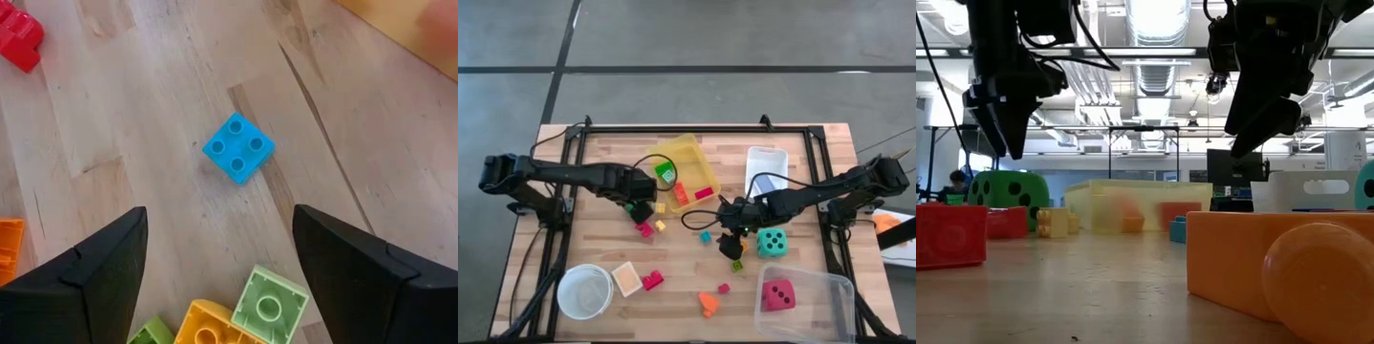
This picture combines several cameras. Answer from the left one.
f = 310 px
Right now, the light green block at (270, 301) is 0.08 m from the gripper tips.
The fingertips would draw level with the blue block at (236, 146) after a forward move of 0.08 m.
